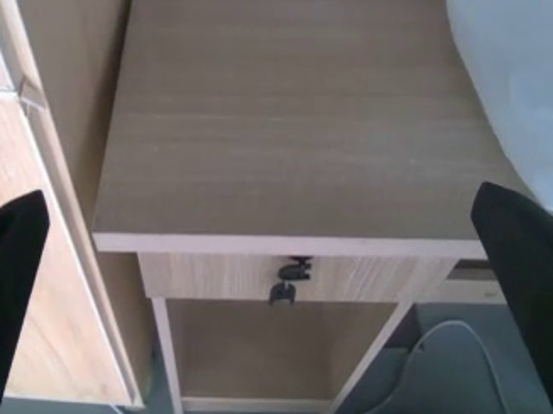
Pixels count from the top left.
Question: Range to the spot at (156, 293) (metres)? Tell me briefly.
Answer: Roughly 0.547 m.

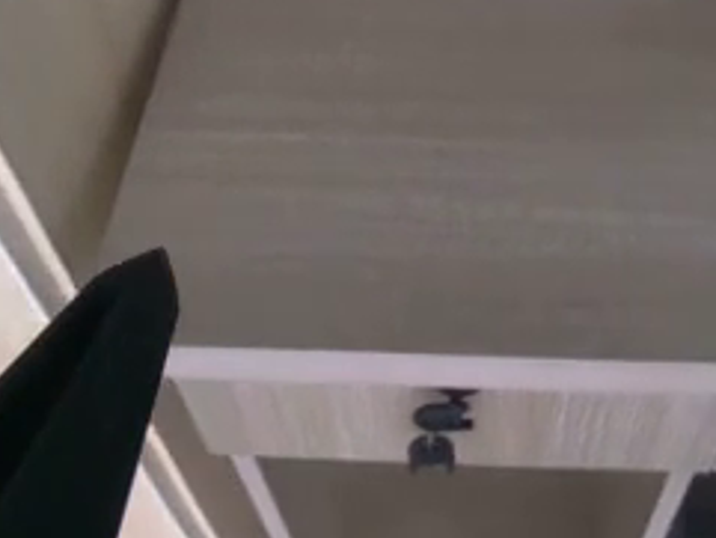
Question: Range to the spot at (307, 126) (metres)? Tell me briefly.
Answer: Roughly 0.525 m.

